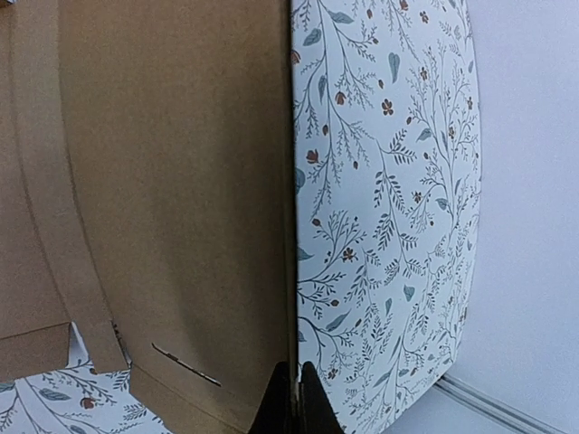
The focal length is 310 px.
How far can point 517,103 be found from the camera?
33.5 centimetres

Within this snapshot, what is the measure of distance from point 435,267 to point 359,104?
24.6 centimetres

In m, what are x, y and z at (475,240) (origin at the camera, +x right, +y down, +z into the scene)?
(0.301, 0.040, 0.442)

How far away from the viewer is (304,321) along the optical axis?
263mm

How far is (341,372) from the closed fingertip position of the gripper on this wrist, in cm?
25.4

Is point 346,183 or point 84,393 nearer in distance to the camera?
point 84,393

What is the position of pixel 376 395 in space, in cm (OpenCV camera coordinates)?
(12.0, 25.2, 37.0)

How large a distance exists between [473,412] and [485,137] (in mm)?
527

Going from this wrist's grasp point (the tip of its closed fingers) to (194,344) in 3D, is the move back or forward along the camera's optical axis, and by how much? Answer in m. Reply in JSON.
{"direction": "forward", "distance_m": 0.033}

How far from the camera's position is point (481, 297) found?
0.460 m

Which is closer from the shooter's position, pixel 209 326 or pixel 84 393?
pixel 209 326

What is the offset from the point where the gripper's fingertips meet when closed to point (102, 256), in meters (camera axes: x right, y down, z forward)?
(-0.106, -0.030, 0.055)

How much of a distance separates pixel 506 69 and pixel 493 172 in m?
0.157

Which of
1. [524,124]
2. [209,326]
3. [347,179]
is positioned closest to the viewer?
[209,326]

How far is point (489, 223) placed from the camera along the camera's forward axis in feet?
1.387

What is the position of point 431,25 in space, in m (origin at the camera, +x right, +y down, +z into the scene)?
(0.166, -0.224, 0.292)

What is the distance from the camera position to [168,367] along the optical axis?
0.148 metres

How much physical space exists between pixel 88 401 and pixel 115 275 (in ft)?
0.390

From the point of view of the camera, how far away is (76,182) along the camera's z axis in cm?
13.9

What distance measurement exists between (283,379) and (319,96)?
204mm

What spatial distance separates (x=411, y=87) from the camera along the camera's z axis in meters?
0.285

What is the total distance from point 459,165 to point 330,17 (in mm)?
261

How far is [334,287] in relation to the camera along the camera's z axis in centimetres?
27.3

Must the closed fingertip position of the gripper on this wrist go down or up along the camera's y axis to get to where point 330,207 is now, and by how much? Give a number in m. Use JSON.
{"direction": "up", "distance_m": 0.059}

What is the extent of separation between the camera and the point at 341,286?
0.279m

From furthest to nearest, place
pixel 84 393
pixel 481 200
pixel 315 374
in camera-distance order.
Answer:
pixel 481 200, pixel 84 393, pixel 315 374

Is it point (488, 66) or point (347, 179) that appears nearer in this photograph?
point (347, 179)
